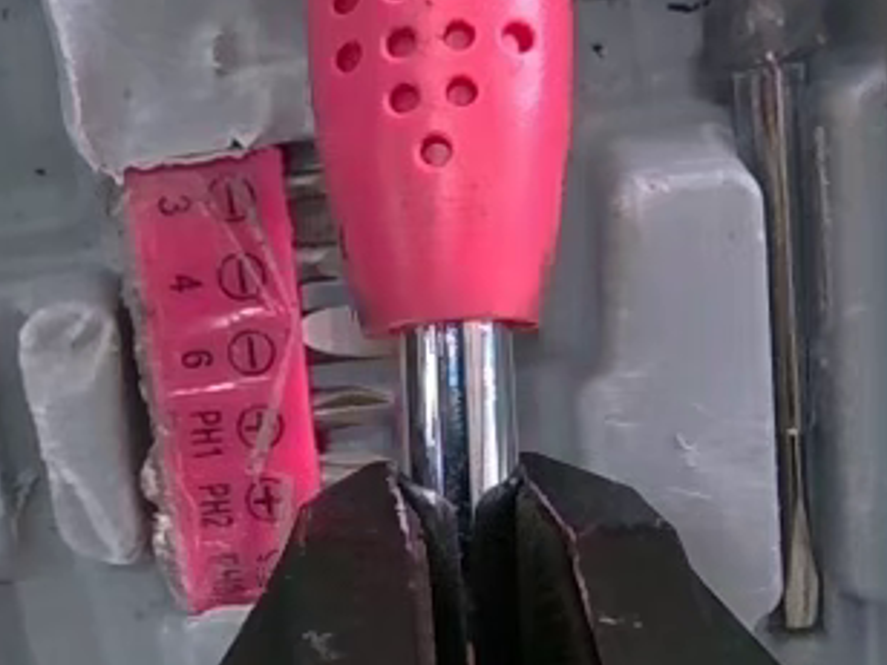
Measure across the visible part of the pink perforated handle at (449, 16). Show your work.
True size ~ 2.2 cm
Edges: (308, 23), (567, 11)
Size in pixels = sqrt((567 - 308)**2 + (23 - 11)**2) = 259 px
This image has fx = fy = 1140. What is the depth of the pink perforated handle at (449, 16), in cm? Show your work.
Depth = focal length * true size / size in pixels = 1140 * 2.2 / 259 = 9.7 cm
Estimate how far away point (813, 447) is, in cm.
11.9
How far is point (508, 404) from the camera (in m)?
0.095
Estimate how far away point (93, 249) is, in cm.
11.9
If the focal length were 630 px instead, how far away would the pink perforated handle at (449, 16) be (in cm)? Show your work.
Depth = focal length * true size / size in pixels = 630 * 2.2 / 259 = 5.4 cm
